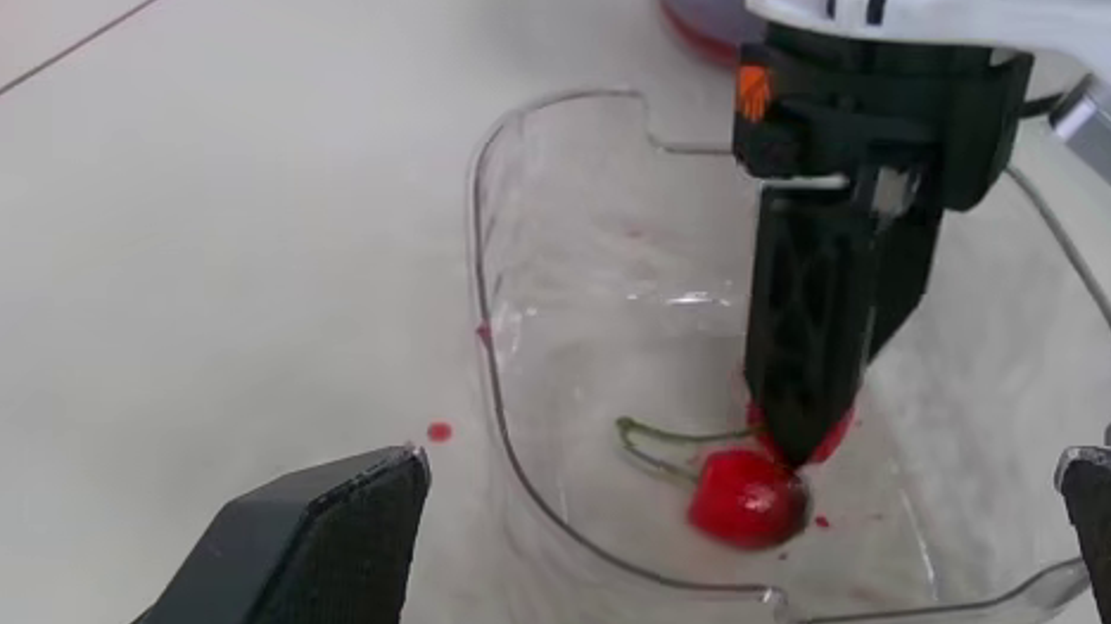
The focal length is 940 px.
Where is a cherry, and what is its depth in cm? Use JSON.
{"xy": [751, 504], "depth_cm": 24.6}
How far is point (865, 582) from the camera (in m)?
0.256
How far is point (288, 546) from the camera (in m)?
0.069
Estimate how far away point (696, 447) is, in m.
0.274
